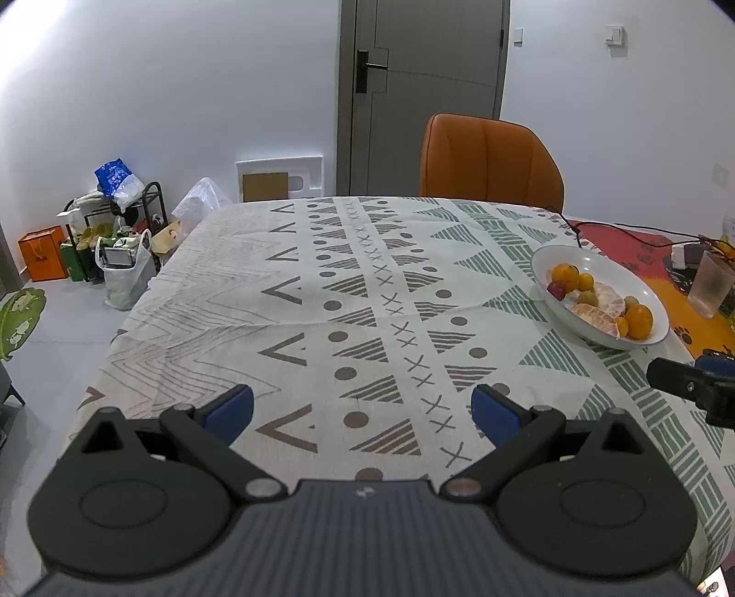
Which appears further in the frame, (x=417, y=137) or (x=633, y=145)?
(x=417, y=137)

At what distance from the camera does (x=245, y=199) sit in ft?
5.433

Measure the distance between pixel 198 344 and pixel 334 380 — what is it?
0.446 ft

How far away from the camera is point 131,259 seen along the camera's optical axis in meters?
1.352

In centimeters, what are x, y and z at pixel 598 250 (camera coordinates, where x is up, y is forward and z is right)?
(9.7, 48.2, 40.1)

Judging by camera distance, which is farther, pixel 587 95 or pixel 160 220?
pixel 160 220

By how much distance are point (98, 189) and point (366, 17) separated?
167.1cm

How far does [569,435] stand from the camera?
0.261ft

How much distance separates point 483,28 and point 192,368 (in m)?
1.988

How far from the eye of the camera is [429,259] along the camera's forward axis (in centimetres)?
43.2

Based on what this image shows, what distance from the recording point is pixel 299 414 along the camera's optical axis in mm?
244

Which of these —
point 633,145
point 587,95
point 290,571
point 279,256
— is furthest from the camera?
point 587,95

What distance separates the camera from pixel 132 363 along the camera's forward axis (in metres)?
0.265

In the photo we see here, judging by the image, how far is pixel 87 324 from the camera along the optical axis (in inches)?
51.96

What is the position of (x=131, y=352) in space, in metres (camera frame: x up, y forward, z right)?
(-0.045, 0.275, -0.227)

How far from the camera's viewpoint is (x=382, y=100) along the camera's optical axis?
150.0cm

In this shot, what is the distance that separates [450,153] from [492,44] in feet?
4.074

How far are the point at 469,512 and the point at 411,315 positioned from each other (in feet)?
0.986

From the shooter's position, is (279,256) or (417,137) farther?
(417,137)

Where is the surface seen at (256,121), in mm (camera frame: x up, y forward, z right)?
(932, 1482, -547)

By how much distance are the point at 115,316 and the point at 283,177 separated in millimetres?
1121

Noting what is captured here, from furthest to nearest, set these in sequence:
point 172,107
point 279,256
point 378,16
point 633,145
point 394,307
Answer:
point 172,107 → point 378,16 → point 633,145 → point 279,256 → point 394,307

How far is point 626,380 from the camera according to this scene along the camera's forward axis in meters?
0.274
